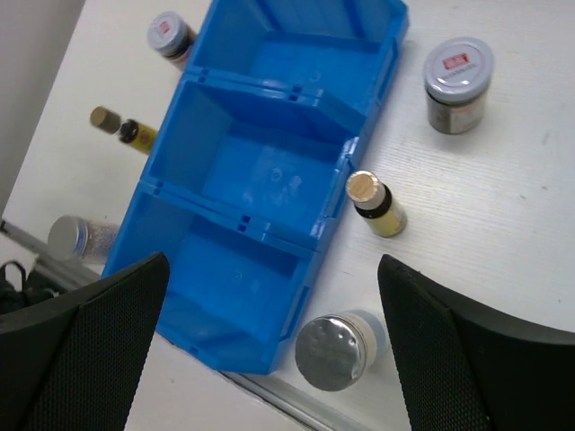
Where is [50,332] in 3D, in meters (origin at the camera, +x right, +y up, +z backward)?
(-0.051, -0.024, -0.075)

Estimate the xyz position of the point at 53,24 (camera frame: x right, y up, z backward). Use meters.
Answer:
(-0.520, 0.436, -0.772)

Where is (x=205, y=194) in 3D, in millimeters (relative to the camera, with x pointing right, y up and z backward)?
(-127, 41, -541)

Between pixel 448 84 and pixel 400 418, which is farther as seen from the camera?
pixel 400 418

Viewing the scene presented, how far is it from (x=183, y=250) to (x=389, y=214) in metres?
0.332

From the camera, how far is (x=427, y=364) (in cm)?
9.7

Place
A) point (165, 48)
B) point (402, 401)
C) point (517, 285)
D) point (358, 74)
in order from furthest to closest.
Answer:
1. point (165, 48)
2. point (358, 74)
3. point (402, 401)
4. point (517, 285)

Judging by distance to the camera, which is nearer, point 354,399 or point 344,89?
point 354,399

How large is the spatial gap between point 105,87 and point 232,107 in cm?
36.7

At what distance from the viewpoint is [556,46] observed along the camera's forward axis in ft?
1.267

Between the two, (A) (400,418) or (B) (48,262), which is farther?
(B) (48,262)

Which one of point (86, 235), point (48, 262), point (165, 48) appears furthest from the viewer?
point (48, 262)

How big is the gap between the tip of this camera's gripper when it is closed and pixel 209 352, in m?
0.266

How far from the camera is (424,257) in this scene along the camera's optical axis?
402mm

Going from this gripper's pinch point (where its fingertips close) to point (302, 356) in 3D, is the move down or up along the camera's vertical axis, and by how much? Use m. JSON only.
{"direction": "down", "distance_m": 0.095}

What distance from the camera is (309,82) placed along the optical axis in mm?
503

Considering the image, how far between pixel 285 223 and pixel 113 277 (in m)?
0.370

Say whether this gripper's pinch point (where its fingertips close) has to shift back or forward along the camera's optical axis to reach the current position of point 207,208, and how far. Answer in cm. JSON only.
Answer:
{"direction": "forward", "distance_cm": 25.2}

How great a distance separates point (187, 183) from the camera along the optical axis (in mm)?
512

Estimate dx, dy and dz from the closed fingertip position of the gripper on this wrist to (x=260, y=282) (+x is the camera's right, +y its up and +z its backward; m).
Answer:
(-0.030, -0.067, -0.329)

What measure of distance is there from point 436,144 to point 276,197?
215 mm

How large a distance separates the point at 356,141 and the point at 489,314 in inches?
13.35

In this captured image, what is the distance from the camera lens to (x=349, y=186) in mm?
296

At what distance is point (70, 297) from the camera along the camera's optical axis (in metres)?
0.095

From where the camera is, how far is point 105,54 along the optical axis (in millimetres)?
711

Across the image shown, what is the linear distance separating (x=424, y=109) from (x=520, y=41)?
12.6 centimetres

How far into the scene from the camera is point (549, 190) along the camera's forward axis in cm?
36.5
